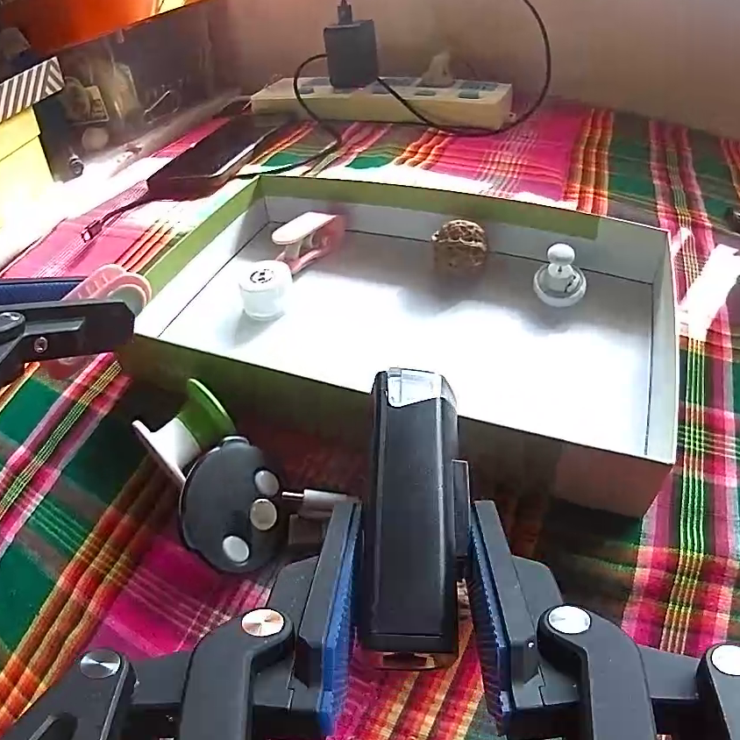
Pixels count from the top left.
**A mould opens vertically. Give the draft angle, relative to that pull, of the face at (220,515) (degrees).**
42

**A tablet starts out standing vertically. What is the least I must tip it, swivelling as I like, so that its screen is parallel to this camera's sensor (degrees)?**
45

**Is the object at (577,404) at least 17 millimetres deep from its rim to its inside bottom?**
Yes

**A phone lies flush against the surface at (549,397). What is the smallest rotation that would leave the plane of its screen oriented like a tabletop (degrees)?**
0

